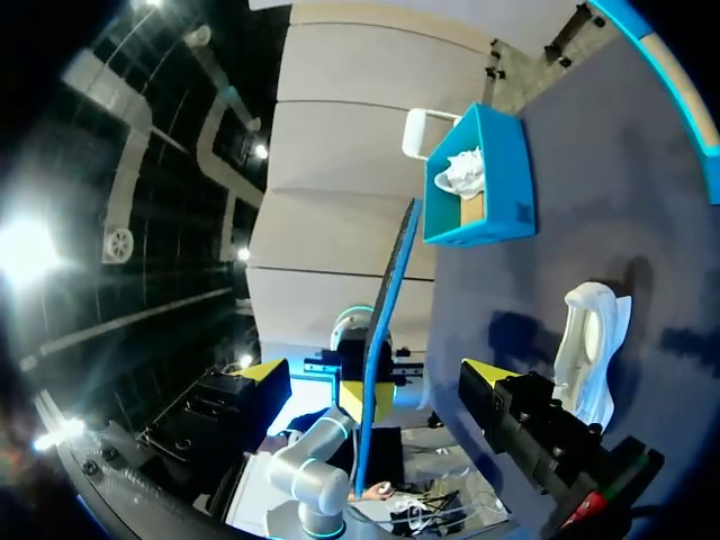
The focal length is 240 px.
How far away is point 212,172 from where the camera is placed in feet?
12.028

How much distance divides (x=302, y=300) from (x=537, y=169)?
5.649ft

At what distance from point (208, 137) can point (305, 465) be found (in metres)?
5.196

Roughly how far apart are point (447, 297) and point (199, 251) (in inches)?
203.05

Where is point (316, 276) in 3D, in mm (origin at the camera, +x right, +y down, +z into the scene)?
(-428, -4, 1685)

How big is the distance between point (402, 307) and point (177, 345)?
4.907 metres

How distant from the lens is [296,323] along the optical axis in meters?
1.895

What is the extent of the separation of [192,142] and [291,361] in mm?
4174

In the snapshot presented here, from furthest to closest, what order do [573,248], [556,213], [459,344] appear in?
[459,344], [556,213], [573,248]

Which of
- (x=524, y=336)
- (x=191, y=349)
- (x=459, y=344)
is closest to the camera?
(x=524, y=336)

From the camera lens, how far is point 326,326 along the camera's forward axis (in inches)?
76.40

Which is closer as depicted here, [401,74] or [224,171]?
[401,74]

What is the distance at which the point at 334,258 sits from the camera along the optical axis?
1730mm

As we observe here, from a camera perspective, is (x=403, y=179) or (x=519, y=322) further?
(x=403, y=179)

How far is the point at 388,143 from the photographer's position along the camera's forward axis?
1775 millimetres

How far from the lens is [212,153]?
3453 millimetres

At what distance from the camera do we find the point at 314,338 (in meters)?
1.998

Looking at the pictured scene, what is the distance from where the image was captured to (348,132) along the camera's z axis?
170.0 centimetres

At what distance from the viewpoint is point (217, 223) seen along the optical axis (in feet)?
14.336

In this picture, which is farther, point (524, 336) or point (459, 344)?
point (459, 344)

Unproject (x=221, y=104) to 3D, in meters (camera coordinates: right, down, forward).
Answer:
(-3.066, -3.424, 2.981)

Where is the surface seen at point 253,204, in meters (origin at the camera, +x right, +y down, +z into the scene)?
(-3.016, -1.793, 5.114)

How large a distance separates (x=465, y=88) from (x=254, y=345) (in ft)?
23.844
